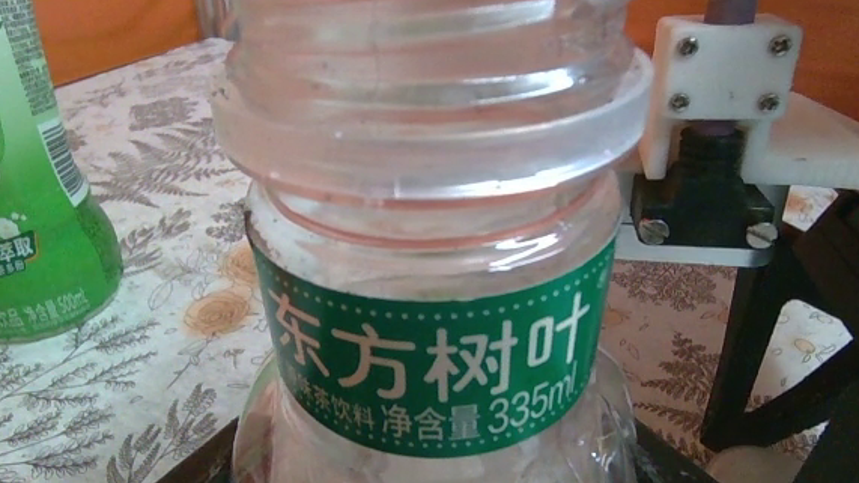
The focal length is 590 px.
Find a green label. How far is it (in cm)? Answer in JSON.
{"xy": [415, 378], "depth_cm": 6.5}
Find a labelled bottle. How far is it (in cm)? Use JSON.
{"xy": [432, 92], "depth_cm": 5.7}
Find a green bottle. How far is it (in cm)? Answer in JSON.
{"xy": [32, 264], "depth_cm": 21.8}
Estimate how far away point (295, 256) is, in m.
0.064
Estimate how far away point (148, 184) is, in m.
0.354
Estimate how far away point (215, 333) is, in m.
0.243
